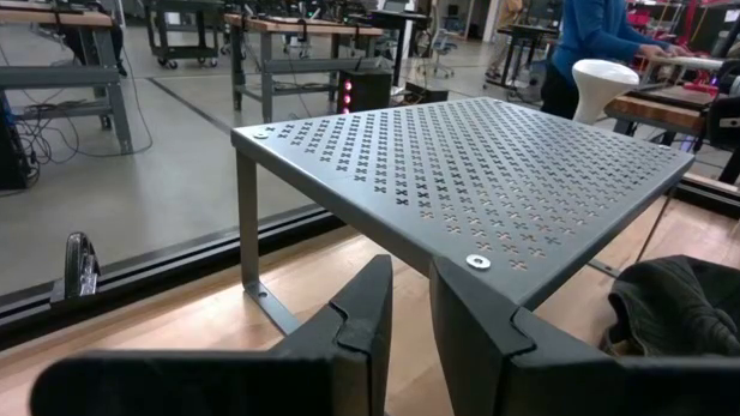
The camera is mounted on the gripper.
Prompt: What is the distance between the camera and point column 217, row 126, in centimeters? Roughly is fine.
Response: The depth is 320 centimeters.

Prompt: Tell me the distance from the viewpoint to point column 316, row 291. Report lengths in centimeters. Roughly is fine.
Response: Estimated at 33 centimeters.

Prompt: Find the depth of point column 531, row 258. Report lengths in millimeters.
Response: It's 147 millimeters away.

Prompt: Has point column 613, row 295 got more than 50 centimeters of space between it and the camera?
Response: No.

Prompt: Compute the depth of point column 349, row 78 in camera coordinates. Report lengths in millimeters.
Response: It's roughly 3633 millimeters from the lens.

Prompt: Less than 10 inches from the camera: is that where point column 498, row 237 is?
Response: Yes.

